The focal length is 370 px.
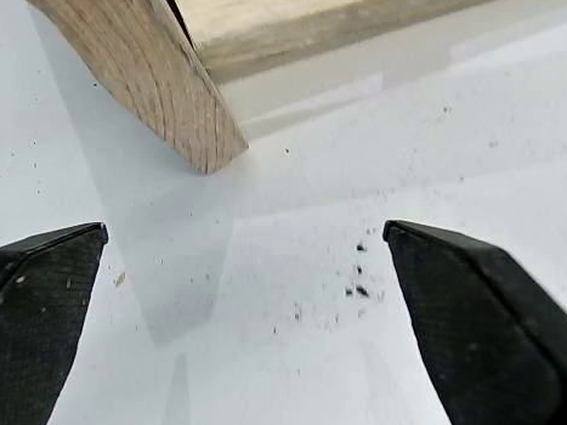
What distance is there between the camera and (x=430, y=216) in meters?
0.153

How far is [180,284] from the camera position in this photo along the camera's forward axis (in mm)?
152

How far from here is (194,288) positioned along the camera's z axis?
0.151 metres

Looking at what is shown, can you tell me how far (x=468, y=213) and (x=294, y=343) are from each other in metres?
0.085

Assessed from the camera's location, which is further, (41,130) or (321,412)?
(41,130)

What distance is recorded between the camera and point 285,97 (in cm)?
16.8

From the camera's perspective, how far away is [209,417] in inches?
5.49

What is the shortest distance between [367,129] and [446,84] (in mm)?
38

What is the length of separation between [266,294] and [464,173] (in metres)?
0.094

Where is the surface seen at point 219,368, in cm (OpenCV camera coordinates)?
(-2.5, 6.1, 14.4)

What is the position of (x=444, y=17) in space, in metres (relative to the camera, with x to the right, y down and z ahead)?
(0.071, -0.086, 0.170)

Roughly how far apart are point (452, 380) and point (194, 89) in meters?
0.105

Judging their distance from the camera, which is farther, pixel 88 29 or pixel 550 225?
pixel 550 225

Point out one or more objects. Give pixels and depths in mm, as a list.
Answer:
- board (95, 5): 82 mm

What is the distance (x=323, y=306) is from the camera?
148 millimetres

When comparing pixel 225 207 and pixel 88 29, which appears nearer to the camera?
pixel 88 29

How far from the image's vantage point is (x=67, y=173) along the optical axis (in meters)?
0.171

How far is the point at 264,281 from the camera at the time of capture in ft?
0.491
